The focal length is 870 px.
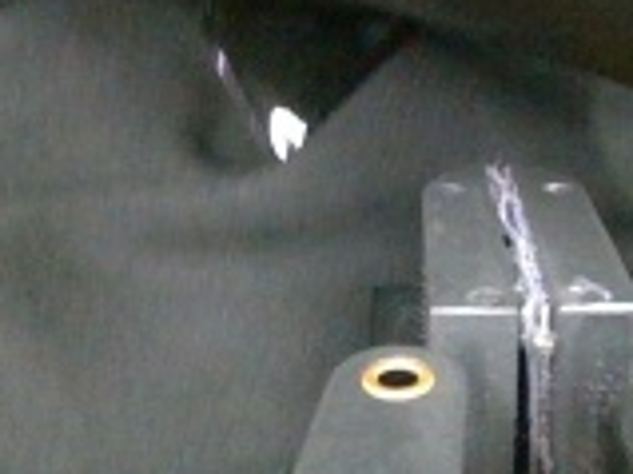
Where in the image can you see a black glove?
[240,296]

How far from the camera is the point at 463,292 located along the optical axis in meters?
0.074

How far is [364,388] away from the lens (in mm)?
67

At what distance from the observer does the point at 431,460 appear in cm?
5.9

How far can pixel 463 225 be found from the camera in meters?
0.087

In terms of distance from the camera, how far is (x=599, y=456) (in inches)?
2.92

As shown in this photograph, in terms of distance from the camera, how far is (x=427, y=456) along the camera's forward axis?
2.35 inches
